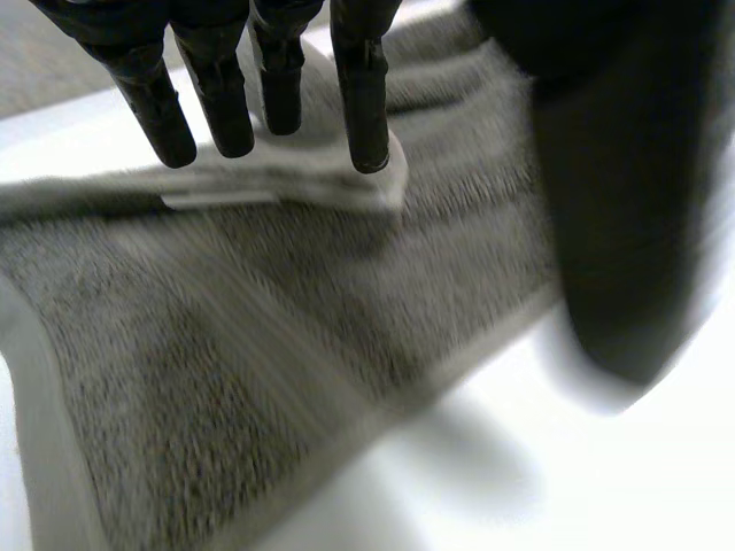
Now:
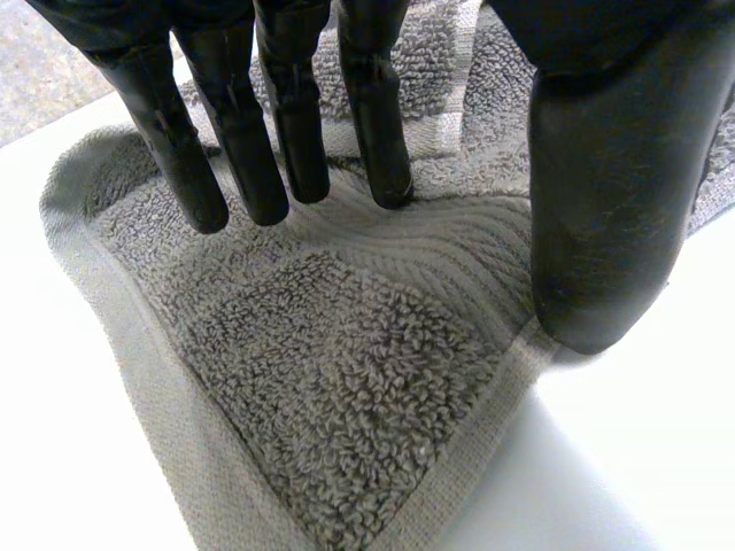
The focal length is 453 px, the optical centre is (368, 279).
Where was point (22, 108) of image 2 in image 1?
out of view
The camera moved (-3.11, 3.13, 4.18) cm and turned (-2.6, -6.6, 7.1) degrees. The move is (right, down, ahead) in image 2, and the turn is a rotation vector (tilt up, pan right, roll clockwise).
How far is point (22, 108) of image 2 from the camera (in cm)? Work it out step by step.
Match in image 1: out of view, so can't triangulate
Depth by eye ≈ 54.5 cm
